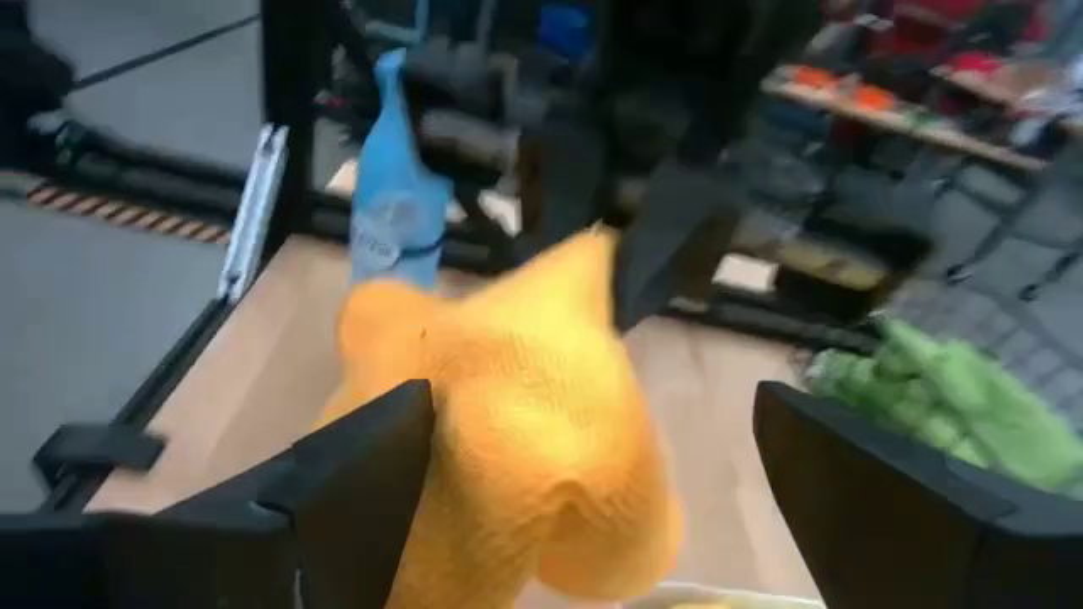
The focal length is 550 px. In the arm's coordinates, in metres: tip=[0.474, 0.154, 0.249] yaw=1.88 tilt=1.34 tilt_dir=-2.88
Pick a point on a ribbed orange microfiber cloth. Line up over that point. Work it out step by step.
Ribbed orange microfiber cloth: pixel (547, 506)
Where the gripper would land: (596, 404)
Error right in the image: about -0.008 m
Error up in the image: about -0.019 m
Image right, in the arm's axes = (cos(yaw), sin(yaw)) = (cos(1.88), sin(1.88)) = (-0.304, 0.953)
Image up, in the arm's axes = (-sin(yaw), cos(yaw)) = (-0.953, -0.304)
Move = error right * image right + error up * image up = -0.008 * (-0.304, 0.953) + (-0.019) * (-0.953, -0.304) = (0.021, -0.002) m
Target = tip + move = (0.474, 0.154) + (0.021, -0.002) = (0.495, 0.152) m
Length of the move = sqrt(0.021^2 + (-0.002)^2) = 0.021 m
Lined up before the move (within 0.02 m)? 0.021 >= 0.02, so no
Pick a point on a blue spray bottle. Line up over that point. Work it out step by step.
Blue spray bottle: pixel (400, 195)
Where the gripper would land: (596, 404)
Error right in the image: about -0.082 m
Error up in the image: about 0.222 m
Image right, in the arm's axes = (cos(yaw), sin(yaw)) = (cos(1.88), sin(1.88)) = (-0.304, 0.953)
Image up, in the arm's axes = (-sin(yaw), cos(yaw)) = (-0.953, -0.304)
Move = error right * image right + error up * image up = -0.082 * (-0.304, 0.953) + 0.222 * (-0.953, -0.304) = (-0.187, -0.146) m
Target = tip + move = (0.474, 0.154) + (-0.187, -0.146) = (0.287, 0.008) m
Length of the move = sqrt((-0.187)^2 + (-0.146)^2) = 0.237 m
Lined up before the move (within 0.02 m)? 0.237 >= 0.02, so no
